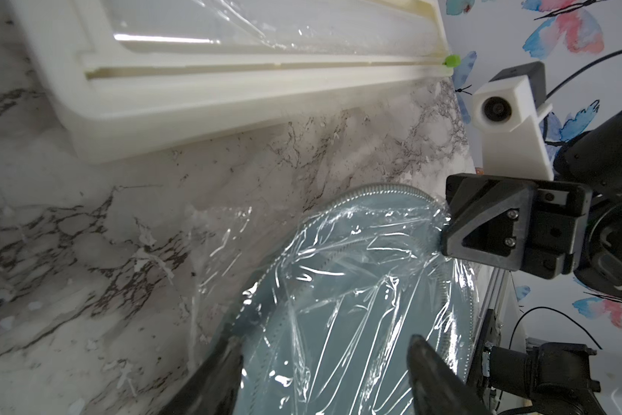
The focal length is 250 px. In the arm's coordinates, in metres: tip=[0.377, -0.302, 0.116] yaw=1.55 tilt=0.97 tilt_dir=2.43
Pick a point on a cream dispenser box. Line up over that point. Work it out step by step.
Cream dispenser box: at (230, 71)
Spot straight below the gripper: (219, 310)
Error right in the image ≈ -0.036 m (measured parallel to the ground, though from here the point appears right of the landing spot)
Error up in the image ≈ 0.100 m
Image right, in the arm's axes = (cos(yaw), sin(yaw)) = (cos(1.55), sin(1.55)) = (0.021, 1.000)
Image up, in the arm's axes = (-sin(yaw), cos(yaw)) = (-1.000, 0.021)
Move = error right × image right + error up × image up = -0.036 × (0.021, 1.000) + 0.100 × (-1.000, 0.021) = (-0.101, -0.034) m
New position = tip + move = (0.377, -0.302) + (-0.101, -0.034) = (0.276, -0.336) m
Distance to move = √((-0.101)² + (-0.034)²) = 0.107 m
Already lined up (within 0.02 m)? 0.107 ≥ 0.02, so no
